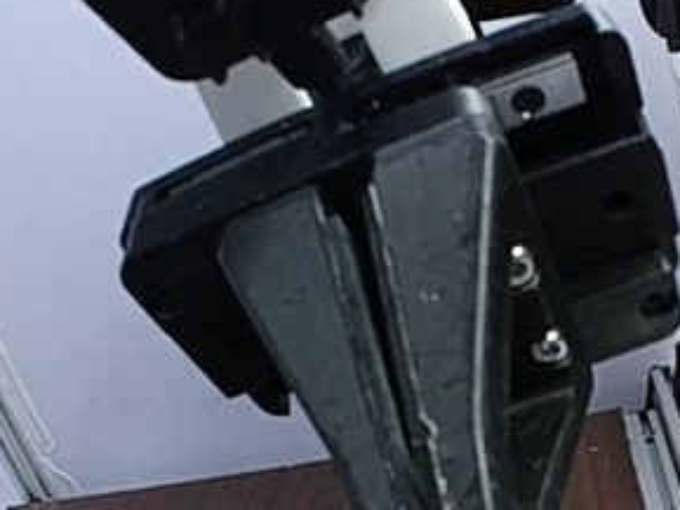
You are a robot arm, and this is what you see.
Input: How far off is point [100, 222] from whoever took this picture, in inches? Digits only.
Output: 31
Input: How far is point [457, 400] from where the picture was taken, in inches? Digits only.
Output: 4
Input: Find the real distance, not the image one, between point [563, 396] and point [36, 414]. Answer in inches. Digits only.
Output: 34
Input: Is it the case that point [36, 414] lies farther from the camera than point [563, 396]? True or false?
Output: True
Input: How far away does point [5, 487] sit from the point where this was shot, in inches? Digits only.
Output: 34
